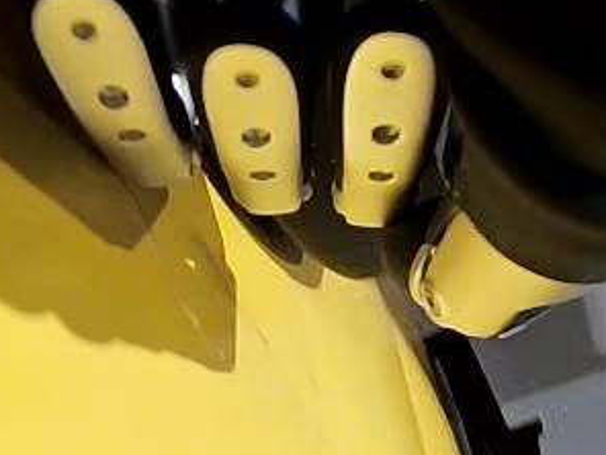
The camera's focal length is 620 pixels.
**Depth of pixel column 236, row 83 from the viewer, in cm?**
9.3 centimetres

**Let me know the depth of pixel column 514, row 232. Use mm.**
71 millimetres

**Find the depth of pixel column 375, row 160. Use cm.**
9.8 centimetres

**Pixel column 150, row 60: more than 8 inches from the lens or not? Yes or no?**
no

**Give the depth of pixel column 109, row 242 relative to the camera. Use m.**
0.088 metres

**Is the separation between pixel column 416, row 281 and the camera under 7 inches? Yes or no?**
yes

